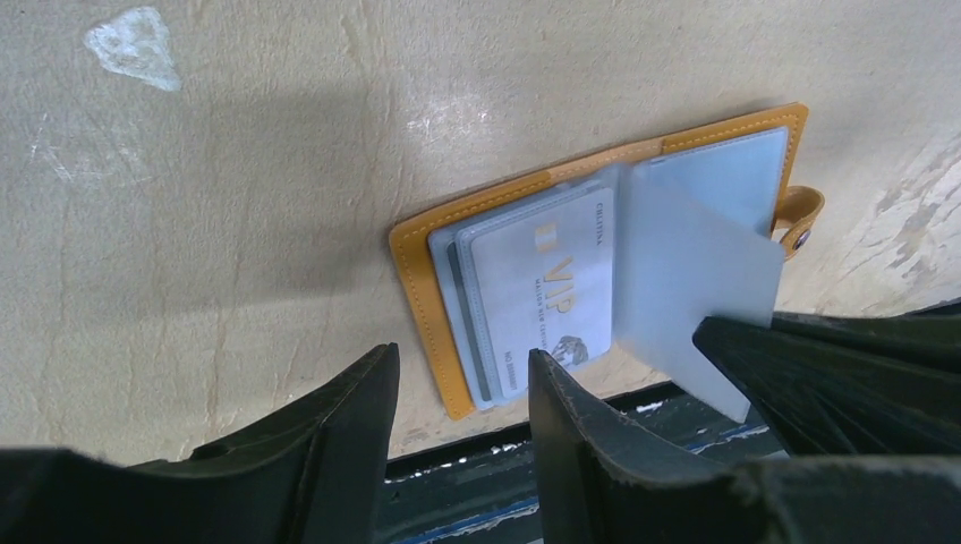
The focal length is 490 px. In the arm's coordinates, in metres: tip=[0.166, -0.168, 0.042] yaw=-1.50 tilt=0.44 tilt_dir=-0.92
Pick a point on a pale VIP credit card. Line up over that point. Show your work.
Pale VIP credit card: pixel (543, 277)
Spot straight below the gripper: (433, 299)
Gap right in the picture: about 0.040 m
Gap up in the picture: about 0.003 m
Picture right, in the arm's axes = (cos(yaw), sin(yaw)) = (cos(-1.50), sin(-1.50)) = (0.071, -0.997)
Picture up, in the arm's axes = (-sin(yaw), cos(yaw)) = (0.997, 0.071)
Move = gap right * picture right + gap up * picture up = 0.040 * (0.071, -0.997) + 0.003 * (0.997, 0.071) = (0.006, -0.040) m
Goal = tip + move = (0.166, -0.168) + (0.006, -0.040) = (0.172, -0.208) m
Distance to move = sqrt(0.006^2 + (-0.040)^2) = 0.040 m
Lined up already (within 0.02 m)? 0.040 >= 0.02, so no
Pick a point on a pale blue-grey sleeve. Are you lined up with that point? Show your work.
Pale blue-grey sleeve: pixel (691, 272)
Spot straight below the gripper: (433, 299)
Gap right in the picture: about 0.086 m
Gap up in the picture: about 0.009 m
Picture right, in the arm's axes = (cos(yaw), sin(yaw)) = (cos(-1.50), sin(-1.50)) = (0.071, -0.997)
Picture up, in the arm's axes = (-sin(yaw), cos(yaw)) = (0.997, 0.071)
Move = gap right * picture right + gap up * picture up = 0.086 * (0.071, -0.997) + 0.009 * (0.997, 0.071) = (0.015, -0.085) m
Goal = tip + move = (0.166, -0.168) + (0.015, -0.085) = (0.181, -0.253) m
Distance to move = sqrt(0.015^2 + (-0.085)^2) = 0.086 m
Lined up (within 0.02 m)? 0.086 >= 0.02, so no
